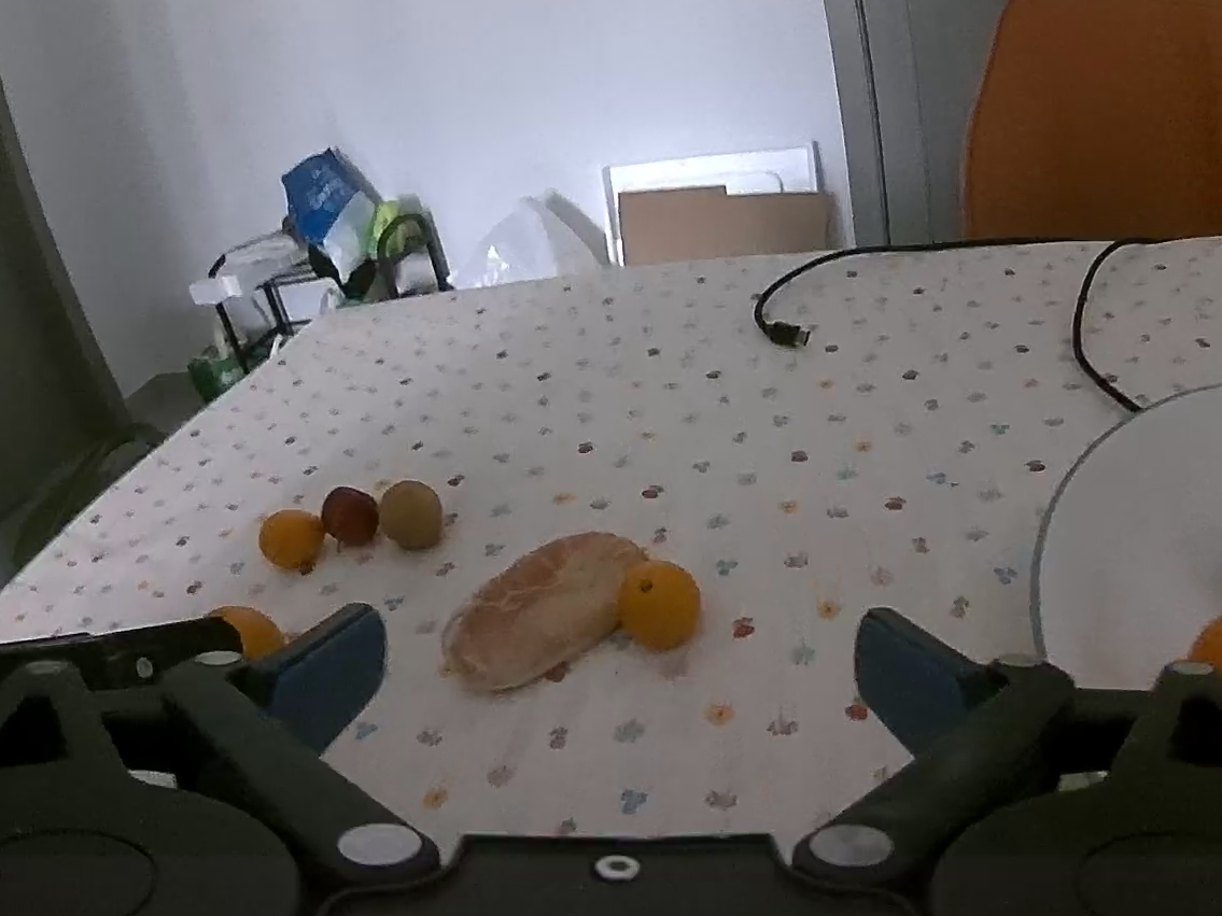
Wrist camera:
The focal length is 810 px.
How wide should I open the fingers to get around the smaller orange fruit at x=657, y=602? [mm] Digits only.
24
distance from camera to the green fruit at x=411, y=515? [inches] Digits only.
11.9
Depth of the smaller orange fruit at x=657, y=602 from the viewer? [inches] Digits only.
9.1
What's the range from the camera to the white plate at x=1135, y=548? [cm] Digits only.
19.1
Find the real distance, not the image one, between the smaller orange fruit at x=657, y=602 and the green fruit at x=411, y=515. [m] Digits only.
0.117
